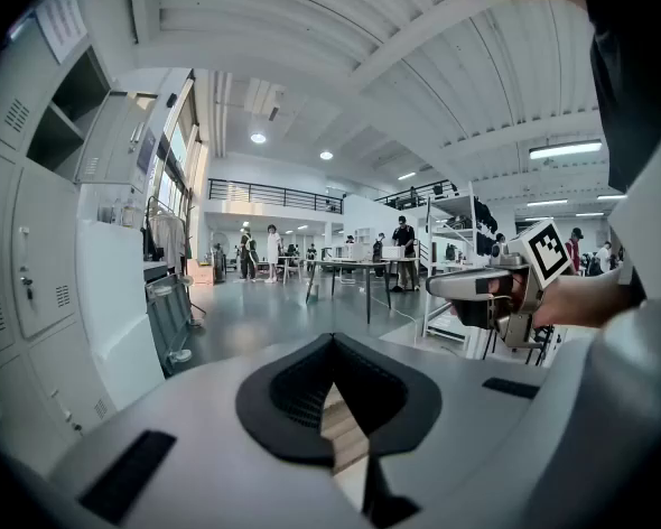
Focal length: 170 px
Between point (439,149) and point (220,127), the greater distance from the camera belongs to point (220,127).
Along the camera's viewing axis, point (411,164) is 561 centimeters out.
Point (389,326) is at a depth of 208 centimeters.
Point (220,127) lies at a distance from point (185,206) of about 250 centimeters.
The picture puts point (402,269) at a depth of 379 centimeters.
The z-distance from the camera to point (185,206) is 340 centimeters.
The distance from point (402,269) to point (411,164) is 466 centimeters.
